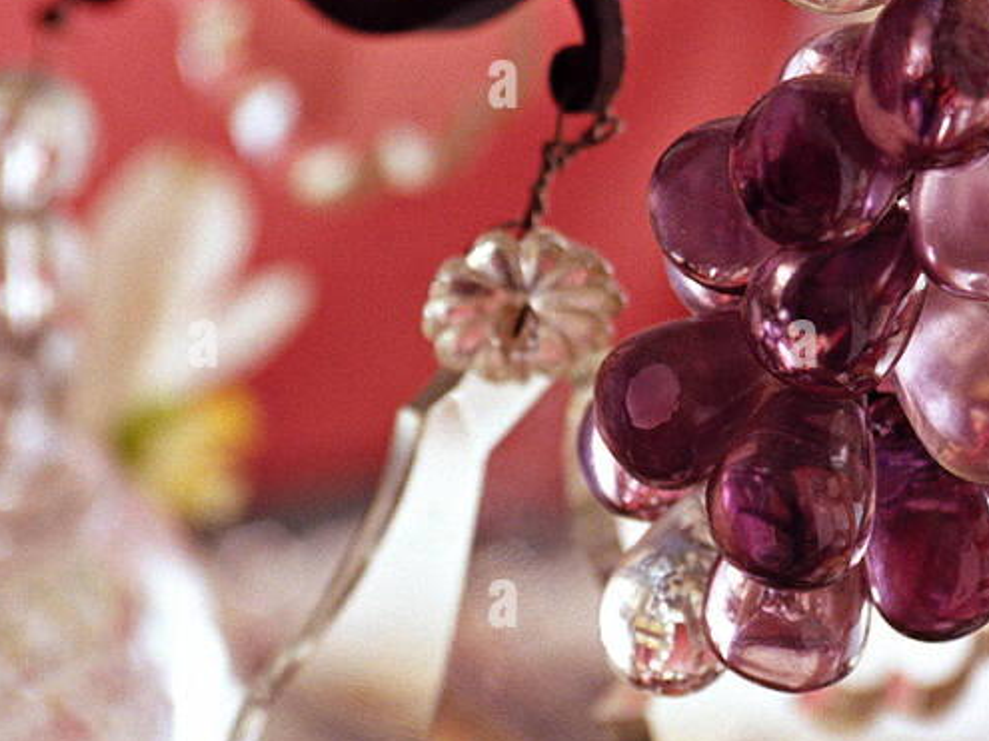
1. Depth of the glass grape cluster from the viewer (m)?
around 0.261 metres
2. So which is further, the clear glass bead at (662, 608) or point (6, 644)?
point (6, 644)
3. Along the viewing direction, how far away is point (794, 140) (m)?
around 0.268 metres
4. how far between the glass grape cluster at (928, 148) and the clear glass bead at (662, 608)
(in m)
around 0.046 metres
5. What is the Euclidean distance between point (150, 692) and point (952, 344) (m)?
around 0.186 metres
